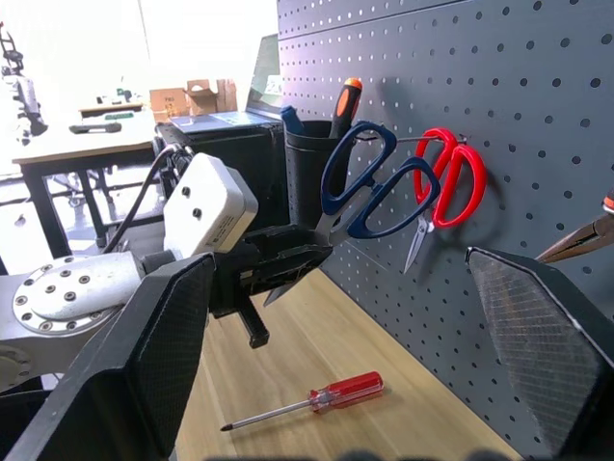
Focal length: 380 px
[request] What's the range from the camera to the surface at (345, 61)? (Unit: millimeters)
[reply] 450
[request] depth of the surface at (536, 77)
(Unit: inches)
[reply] 10.0
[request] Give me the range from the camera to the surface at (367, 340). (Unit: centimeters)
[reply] 49.2
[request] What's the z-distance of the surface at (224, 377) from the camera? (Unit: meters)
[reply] 0.443
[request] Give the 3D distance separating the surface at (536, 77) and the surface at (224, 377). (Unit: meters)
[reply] 0.419
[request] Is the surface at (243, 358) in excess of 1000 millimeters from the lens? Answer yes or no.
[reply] no
